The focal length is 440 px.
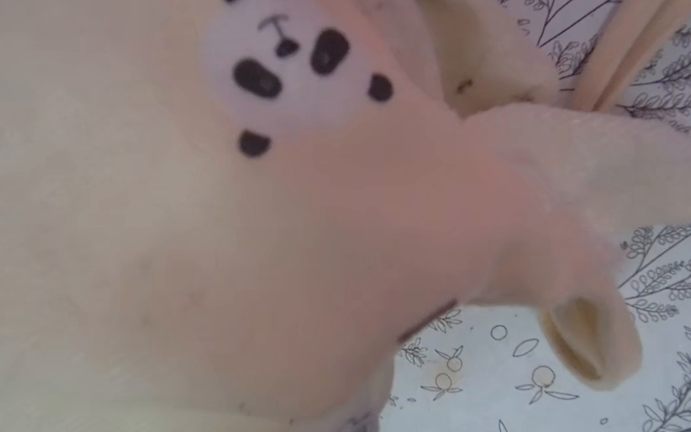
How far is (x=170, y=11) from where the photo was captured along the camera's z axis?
0.245 ft

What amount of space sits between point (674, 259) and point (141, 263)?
0.552ft

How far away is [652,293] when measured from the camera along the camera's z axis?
152mm

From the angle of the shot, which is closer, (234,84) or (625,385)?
(234,84)

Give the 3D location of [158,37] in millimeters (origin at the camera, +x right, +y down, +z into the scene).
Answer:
(-30, -27, 75)

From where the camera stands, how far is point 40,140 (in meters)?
0.080

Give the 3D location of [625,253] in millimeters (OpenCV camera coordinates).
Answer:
(103, 13, 155)

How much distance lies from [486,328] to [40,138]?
0.157 m

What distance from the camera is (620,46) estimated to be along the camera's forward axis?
15.1 cm

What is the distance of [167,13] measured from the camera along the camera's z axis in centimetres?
7.5

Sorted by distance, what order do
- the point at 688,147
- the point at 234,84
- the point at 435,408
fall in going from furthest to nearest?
the point at 435,408
the point at 688,147
the point at 234,84

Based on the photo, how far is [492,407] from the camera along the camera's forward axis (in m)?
0.176

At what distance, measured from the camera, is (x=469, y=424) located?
0.180 meters

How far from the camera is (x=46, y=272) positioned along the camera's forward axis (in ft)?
0.273

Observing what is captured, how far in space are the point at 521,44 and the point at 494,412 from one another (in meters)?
0.134

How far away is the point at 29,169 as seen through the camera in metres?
0.081

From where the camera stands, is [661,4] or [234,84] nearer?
[234,84]

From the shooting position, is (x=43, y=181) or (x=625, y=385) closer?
(x=43, y=181)

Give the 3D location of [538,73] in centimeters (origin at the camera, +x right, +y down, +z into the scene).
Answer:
(7.0, -4.8, 15.8)

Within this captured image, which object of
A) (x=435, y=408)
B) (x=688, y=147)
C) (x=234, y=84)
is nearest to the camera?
(x=234, y=84)

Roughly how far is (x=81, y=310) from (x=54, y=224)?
15mm

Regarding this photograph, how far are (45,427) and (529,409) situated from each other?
160mm
